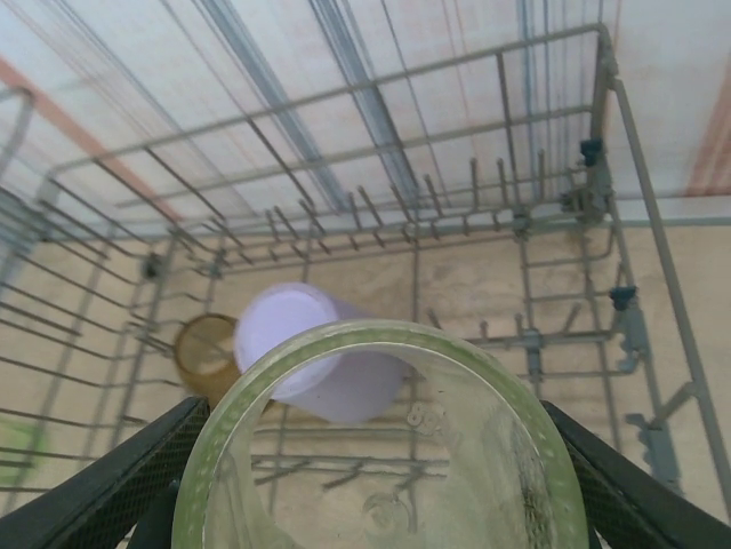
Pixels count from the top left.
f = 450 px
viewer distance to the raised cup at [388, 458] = 14.1 inches
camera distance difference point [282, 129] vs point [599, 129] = 4.5 inches
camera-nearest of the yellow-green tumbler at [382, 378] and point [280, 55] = The yellow-green tumbler at [382, 378]
